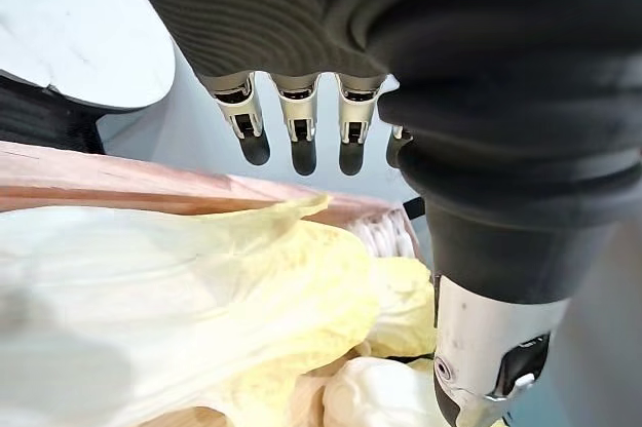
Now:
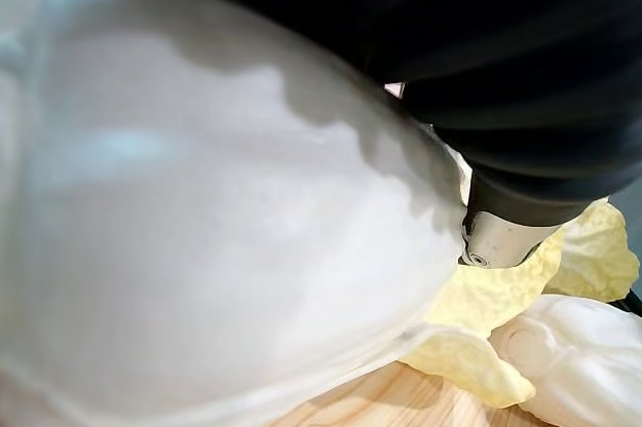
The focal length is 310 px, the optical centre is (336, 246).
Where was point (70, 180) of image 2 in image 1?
out of view
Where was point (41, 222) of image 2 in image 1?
out of view
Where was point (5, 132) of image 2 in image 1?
out of view
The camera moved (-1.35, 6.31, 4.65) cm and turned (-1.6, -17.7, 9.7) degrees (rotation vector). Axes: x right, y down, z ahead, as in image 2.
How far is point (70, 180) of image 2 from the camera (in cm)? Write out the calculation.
Match in image 1: out of view, so can't triangulate
Estimated depth ~ 6.6 cm
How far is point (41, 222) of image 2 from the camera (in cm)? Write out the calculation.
Match in image 1: out of view, so can't triangulate
Estimated depth ~ 6.8 cm
